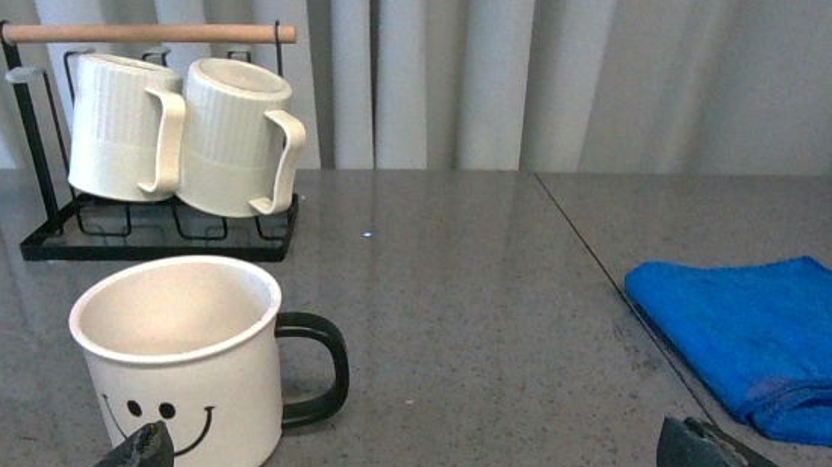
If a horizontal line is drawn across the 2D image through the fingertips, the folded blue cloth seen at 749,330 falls above it.
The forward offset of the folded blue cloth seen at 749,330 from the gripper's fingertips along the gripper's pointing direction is 24 cm.
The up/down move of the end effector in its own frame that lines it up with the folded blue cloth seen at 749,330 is 14 cm down.
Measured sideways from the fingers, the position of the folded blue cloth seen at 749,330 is 25 cm right.
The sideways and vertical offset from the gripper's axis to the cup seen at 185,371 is 7 cm left and 8 cm down.
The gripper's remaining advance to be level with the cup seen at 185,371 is 12 cm.
